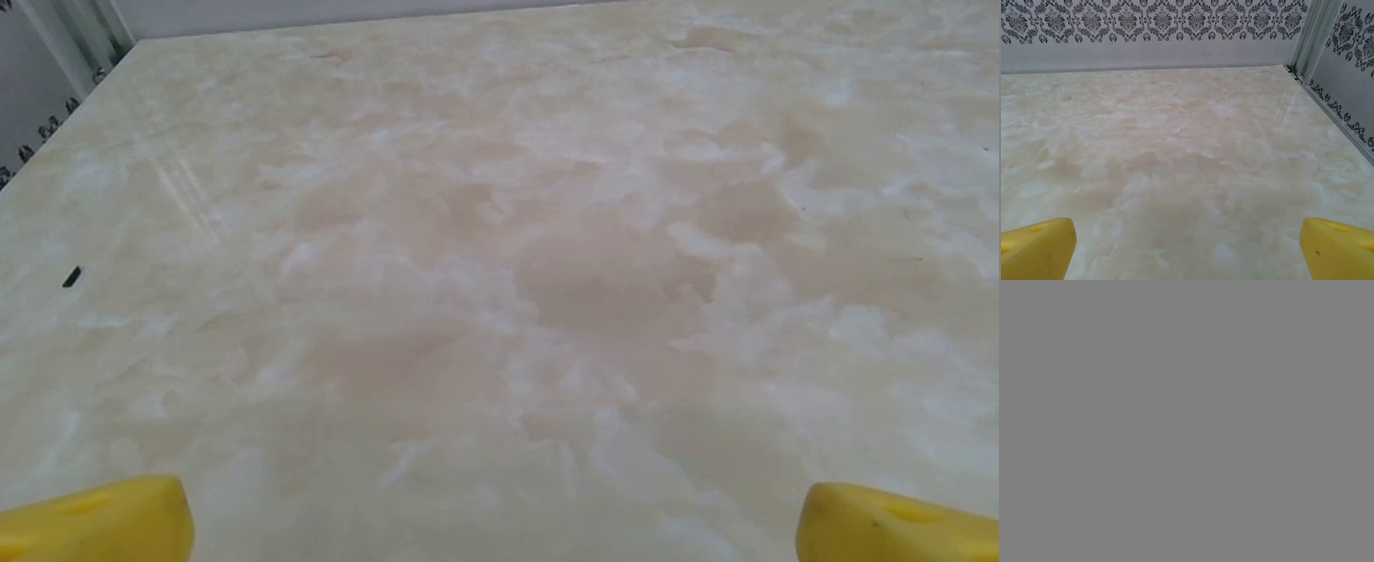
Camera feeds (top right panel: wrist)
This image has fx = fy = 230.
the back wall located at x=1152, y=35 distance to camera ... 15 inches
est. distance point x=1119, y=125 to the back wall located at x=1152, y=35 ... 8 inches
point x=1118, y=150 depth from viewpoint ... 10 inches
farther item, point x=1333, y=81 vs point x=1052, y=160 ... point x=1333, y=81
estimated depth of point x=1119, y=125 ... 11 inches
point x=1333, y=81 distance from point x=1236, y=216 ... 13 inches
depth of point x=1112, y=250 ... 7 inches
